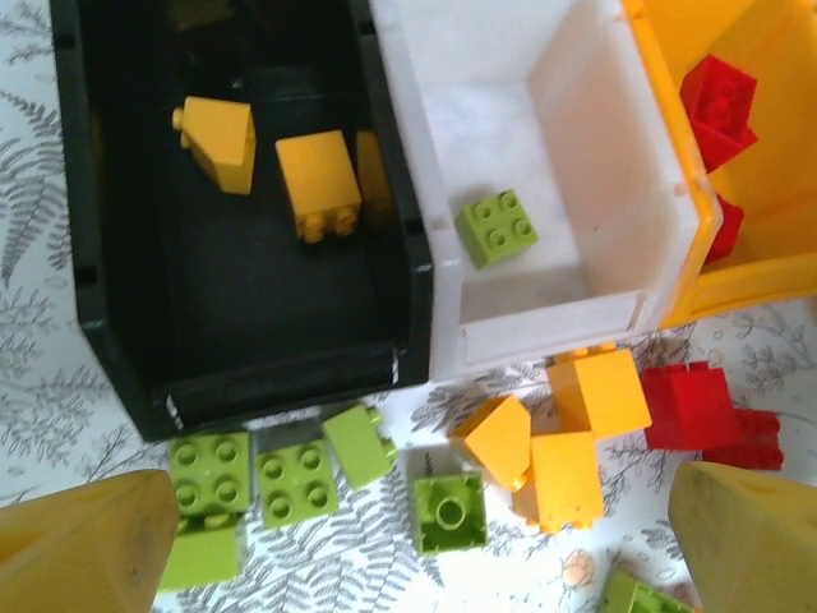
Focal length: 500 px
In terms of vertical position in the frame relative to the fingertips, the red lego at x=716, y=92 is further up.
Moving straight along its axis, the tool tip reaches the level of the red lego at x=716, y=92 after 0.215 m.
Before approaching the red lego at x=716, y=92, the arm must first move 0.158 m right and 0.060 m up.
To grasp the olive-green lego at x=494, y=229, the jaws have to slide right.
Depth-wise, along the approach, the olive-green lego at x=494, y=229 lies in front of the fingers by 0.179 m.
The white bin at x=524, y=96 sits 0.303 m from the camera.
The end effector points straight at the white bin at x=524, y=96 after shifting 0.065 m right and 0.056 m up.
